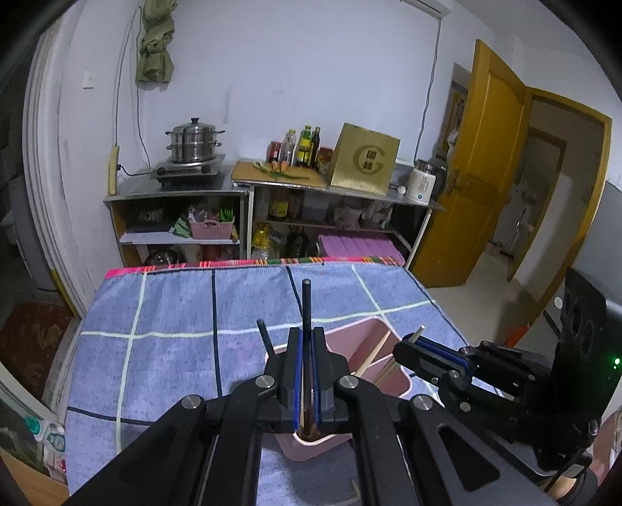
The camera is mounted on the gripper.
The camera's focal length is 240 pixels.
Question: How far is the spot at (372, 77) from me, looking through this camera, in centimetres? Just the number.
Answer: 108.2

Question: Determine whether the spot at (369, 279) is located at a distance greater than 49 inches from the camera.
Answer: No

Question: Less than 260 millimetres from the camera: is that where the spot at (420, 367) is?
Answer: Yes

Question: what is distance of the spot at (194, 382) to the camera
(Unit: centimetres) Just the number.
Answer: 29.2

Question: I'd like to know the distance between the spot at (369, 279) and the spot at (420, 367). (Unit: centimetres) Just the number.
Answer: 43.7

